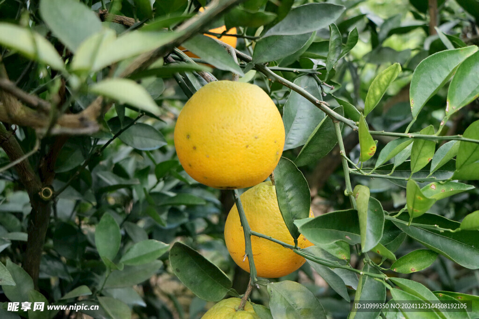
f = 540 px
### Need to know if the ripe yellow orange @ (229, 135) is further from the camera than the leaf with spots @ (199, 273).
no

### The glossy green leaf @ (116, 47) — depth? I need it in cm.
27.2 centimeters

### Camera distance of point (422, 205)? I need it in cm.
37.9 centimeters

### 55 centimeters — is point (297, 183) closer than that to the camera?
yes

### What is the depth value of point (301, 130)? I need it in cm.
49.3 centimeters

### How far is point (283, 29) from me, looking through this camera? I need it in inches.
15.5 inches

